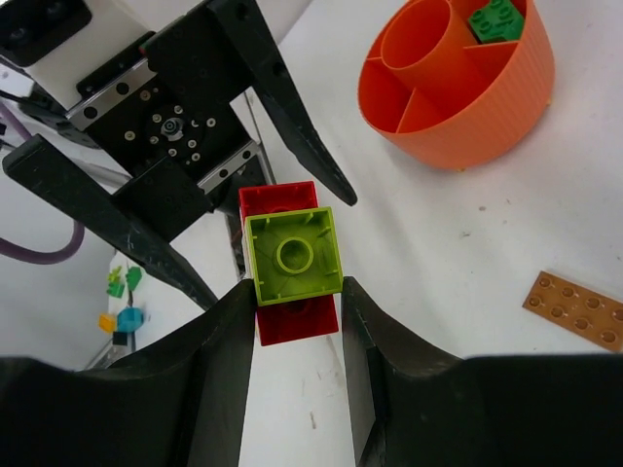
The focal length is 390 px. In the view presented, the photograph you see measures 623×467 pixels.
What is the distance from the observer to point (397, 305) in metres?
0.375

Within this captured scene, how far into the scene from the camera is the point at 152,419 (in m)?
0.054

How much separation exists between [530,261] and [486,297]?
0.044 meters

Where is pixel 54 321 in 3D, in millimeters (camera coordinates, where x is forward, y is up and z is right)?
(973, -218, -664)

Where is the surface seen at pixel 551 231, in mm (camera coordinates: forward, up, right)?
(296, 4, 185)

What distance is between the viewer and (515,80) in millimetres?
266

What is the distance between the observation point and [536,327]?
0.285m

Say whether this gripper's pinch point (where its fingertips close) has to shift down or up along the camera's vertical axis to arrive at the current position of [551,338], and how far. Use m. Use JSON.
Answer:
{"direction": "down", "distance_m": 0.055}

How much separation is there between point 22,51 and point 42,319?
1004mm

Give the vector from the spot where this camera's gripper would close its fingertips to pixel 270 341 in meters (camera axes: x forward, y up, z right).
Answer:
(0.003, -0.023, -0.012)

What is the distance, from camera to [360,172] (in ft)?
1.518

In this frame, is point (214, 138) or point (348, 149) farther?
point (348, 149)

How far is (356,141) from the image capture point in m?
0.482

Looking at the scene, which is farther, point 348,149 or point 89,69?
point 348,149

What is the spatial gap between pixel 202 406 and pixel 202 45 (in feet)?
0.606

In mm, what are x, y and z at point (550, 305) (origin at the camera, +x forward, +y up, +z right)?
(274, -50, 171)

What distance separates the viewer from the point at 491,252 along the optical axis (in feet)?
1.067

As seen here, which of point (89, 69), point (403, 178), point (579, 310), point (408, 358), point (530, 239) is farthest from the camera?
point (403, 178)

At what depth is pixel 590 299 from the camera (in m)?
0.258

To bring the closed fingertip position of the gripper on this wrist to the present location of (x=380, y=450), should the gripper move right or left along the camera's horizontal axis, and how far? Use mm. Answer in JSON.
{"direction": "right", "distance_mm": 17}

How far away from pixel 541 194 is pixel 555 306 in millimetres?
94

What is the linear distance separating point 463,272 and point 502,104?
0.464 feet

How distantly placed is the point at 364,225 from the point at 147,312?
56.1cm

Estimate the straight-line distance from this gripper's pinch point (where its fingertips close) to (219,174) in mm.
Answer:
127

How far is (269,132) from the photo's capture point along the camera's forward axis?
0.642 metres

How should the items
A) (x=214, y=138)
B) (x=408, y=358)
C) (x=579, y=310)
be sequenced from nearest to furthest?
(x=408, y=358) < (x=214, y=138) < (x=579, y=310)

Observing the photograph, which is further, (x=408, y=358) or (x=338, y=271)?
(x=338, y=271)
